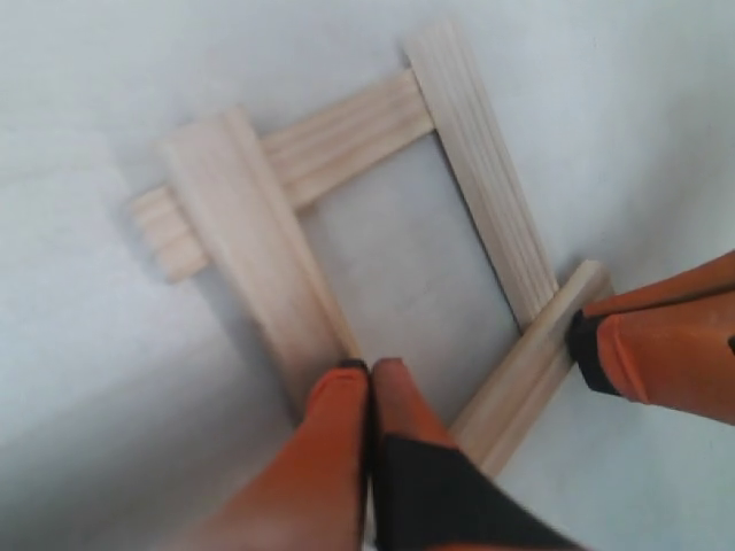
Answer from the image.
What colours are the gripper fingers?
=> The gripper fingers are orange and black.
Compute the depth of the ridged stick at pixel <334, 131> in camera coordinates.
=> 130 mm
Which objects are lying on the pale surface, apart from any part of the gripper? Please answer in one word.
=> Sticks
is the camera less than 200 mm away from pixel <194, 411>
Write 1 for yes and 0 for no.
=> 1
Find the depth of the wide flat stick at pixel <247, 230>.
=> 111 mm
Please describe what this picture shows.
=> The picture shows several pale wooden sticks arranged on a light, plain surface, with the orange and black fingers of a gripper reaching in from the bottom and right edges.
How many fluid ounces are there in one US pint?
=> There are 16 US fluid ounces in one US pint.
